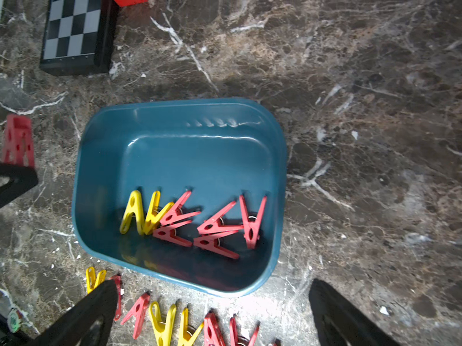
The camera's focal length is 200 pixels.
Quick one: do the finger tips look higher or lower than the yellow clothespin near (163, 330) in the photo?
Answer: The finger tips are higher in the photo.
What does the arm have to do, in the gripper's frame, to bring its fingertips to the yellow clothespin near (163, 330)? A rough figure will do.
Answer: Estimate: 6 cm to the left, 19 cm down and 8 cm forward.
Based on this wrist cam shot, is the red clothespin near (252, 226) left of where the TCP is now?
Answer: Nope.
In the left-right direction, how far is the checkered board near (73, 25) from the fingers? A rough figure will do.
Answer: 23 cm to the left, more or less.
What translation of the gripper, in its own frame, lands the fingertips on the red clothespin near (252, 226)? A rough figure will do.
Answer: In the gripper frame, the offset from the fingertips to the red clothespin near (252, 226) is 4 cm to the right, 5 cm down and 11 cm forward.
